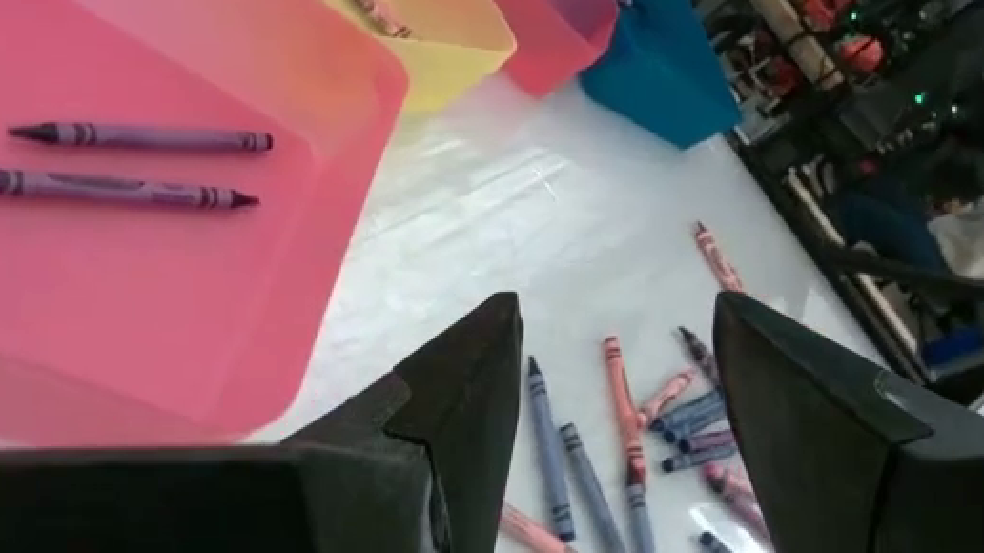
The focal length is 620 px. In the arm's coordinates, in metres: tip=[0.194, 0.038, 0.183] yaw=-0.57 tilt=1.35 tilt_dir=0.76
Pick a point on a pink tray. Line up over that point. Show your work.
Pink tray: at (132, 321)
Where the gripper would land: below the image
Error right in the image ≈ -0.056 m
Error up in the image ≈ 0.069 m
Image right, in the arm's axes = (cos(yaw), sin(yaw)) = (cos(-0.57), sin(-0.57)) = (0.842, -0.540)
Image up, in the arm's axes = (-sin(yaw), cos(yaw)) = (0.540, 0.842)
Move = error right × image right + error up × image up = -0.056 × (0.842, -0.540) + 0.069 × (0.540, 0.842) = (-0.010, 0.088) m
Goal = tip + move = (0.194, 0.038) + (-0.010, 0.088) = (0.184, 0.126) m
Distance to move = √((-0.010)² + 0.088²) = 0.089 m
Lined up already (within 0.02 m)? 0.089 ≥ 0.02, so no
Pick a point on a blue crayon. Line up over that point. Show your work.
Blue crayon: at (544, 426)
Where the gripper would land: below the image
Error right in the image ≈ 0.130 m
Error up in the image ≈ 0.107 m
Image right, in the arm's axes = (cos(yaw), sin(yaw)) = (cos(-0.57), sin(-0.57)) = (0.842, -0.540)
Image up, in the arm's axes = (-sin(yaw), cos(yaw)) = (0.540, 0.842)
Move = error right × image right + error up × image up = 0.130 × (0.842, -0.540) + 0.107 × (0.540, 0.842) = (0.167, 0.020) m
Goal = tip + move = (0.194, 0.038) + (0.167, 0.020) = (0.361, 0.058) m
Distance to move = √(0.167² + 0.020²) = 0.168 m
Lined up already (within 0.02 m)? 0.168 ≥ 0.02, so no
